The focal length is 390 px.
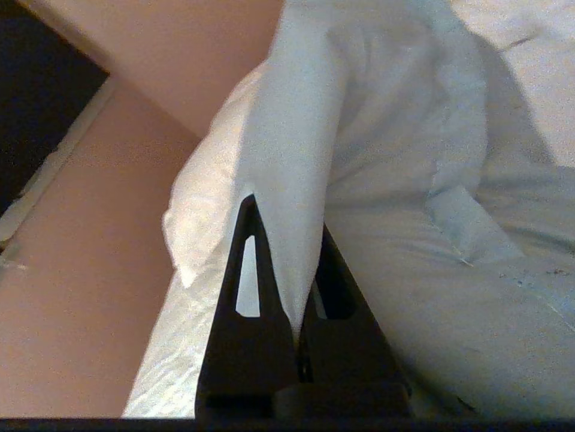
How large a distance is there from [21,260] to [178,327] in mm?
1050

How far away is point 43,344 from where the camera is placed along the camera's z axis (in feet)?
5.34

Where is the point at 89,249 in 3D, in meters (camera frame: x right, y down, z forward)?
(-1.038, 0.177, 1.920)

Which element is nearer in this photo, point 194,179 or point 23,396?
point 194,179

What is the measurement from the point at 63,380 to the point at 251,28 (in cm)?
200.6

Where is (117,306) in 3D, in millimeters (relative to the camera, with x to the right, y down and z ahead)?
(-895, 478, 1942)

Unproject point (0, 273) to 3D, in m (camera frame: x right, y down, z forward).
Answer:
(-1.265, 0.255, 1.573)

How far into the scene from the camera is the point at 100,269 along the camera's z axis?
6.350 feet

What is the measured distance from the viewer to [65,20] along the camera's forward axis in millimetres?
2136

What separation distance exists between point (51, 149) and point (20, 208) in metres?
0.37

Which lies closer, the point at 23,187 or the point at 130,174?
the point at 23,187

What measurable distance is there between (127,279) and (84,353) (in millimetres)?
432

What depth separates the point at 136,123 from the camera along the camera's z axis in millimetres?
2401

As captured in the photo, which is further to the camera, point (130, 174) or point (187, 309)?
point (130, 174)

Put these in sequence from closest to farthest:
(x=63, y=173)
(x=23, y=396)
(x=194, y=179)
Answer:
(x=194, y=179), (x=23, y=396), (x=63, y=173)

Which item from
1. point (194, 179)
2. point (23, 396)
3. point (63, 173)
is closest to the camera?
point (194, 179)

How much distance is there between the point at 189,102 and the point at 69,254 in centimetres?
126.6

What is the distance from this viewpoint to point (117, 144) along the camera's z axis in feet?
7.34

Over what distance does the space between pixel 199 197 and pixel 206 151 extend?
0.487 feet

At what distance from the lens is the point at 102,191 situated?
2.07 metres

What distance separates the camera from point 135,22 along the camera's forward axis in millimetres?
2119

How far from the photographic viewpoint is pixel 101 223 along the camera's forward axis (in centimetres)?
201.7

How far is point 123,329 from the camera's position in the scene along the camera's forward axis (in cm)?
192.7
